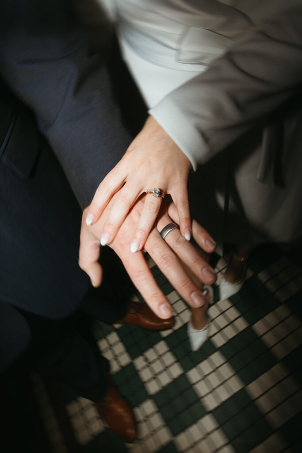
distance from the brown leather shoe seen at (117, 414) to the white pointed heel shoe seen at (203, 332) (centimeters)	30
